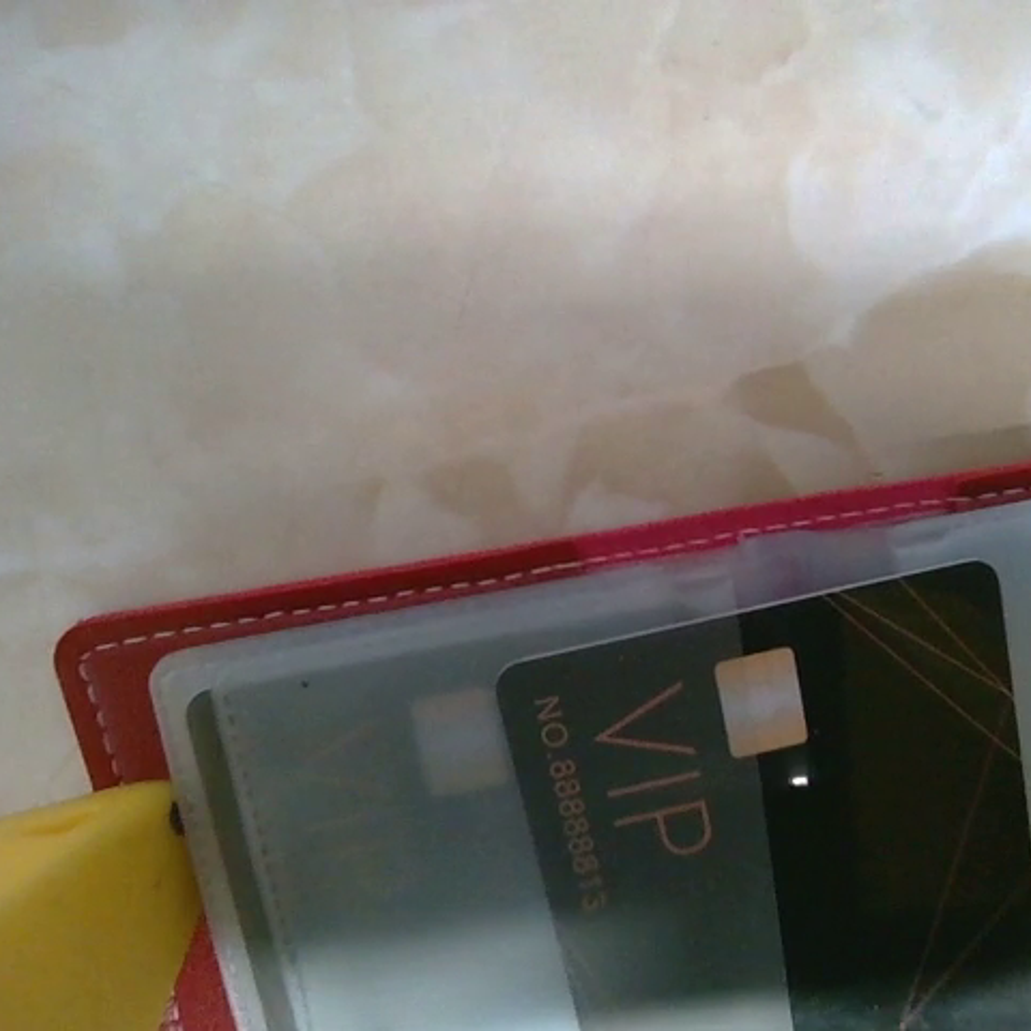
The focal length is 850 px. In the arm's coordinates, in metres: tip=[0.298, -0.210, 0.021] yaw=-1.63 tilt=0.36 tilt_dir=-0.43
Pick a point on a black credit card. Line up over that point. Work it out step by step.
Black credit card: at (806, 817)
Spot straight below the gripper: (626, 831)
Gap right in the image ≈ 0.018 m
Gap up in the image ≈ 0.003 m
Image right, in the arm's axes = (cos(yaw), sin(yaw)) = (cos(-1.63), sin(-1.63)) = (-0.059, -0.998)
Image up, in the arm's axes = (-sin(yaw), cos(yaw)) = (0.998, -0.059)
Move = gap right × image right + gap up × image up = 0.018 × (-0.059, -0.998) + 0.003 × (0.998, -0.059) = (0.002, -0.018) m
New position = tip + move = (0.298, -0.210) + (0.002, -0.018) = (0.300, -0.228) m
Distance to move = √(0.002² + (-0.018)²) = 0.018 m
Already lined up (within 0.02 m)? 0.018 < 0.02, so yes
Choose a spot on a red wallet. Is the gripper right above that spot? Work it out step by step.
Red wallet: at (379, 604)
Spot straight below the gripper: (626, 831)
Gap right in the image ≈ -0.027 m
Gap up in the image ≈ 0.024 m
Image right, in the arm's axes = (cos(yaw), sin(yaw)) = (cos(-1.63), sin(-1.63)) = (-0.059, -0.998)
Image up, in the arm's axes = (-sin(yaw), cos(yaw)) = (0.998, -0.059)
Move = gap right × image right + gap up × image up = -0.027 × (-0.059, -0.998) + 0.024 × (0.998, -0.059) = (0.026, 0.026) m
New position = tip + move = (0.298, -0.210) + (0.026, 0.026) = (0.324, -0.184) m
Distance to move = √(0.026² + 0.026²) = 0.037 m
Lined up (within 0.02 m)? 0.037 ≥ 0.02, so no
